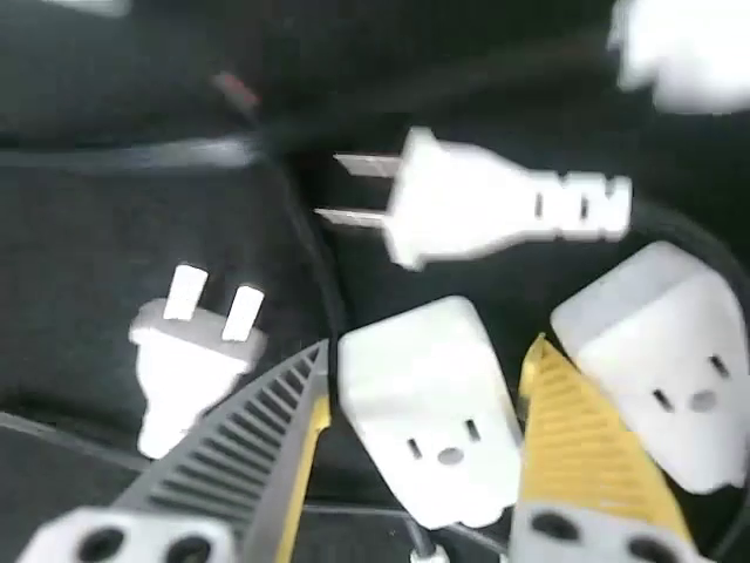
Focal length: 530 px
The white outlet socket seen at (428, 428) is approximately 3.1 cm in width.
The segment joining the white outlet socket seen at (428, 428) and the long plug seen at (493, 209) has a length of 4.5 cm.
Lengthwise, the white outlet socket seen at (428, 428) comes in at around 5.0 cm.
